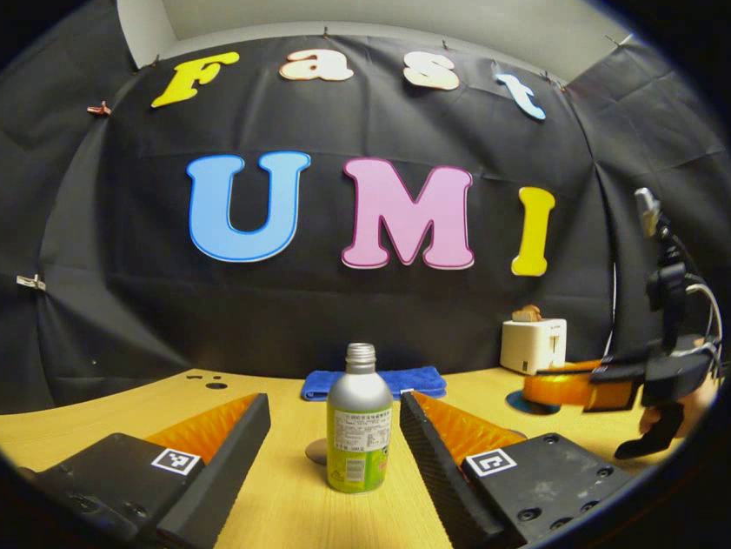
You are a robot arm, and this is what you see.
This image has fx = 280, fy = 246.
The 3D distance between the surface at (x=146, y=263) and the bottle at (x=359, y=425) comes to 73 centimeters.
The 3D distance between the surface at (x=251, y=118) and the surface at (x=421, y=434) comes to 83 centimeters.
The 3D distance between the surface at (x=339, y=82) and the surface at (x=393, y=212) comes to 50 centimeters.
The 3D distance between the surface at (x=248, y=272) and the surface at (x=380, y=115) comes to 60 centimeters.
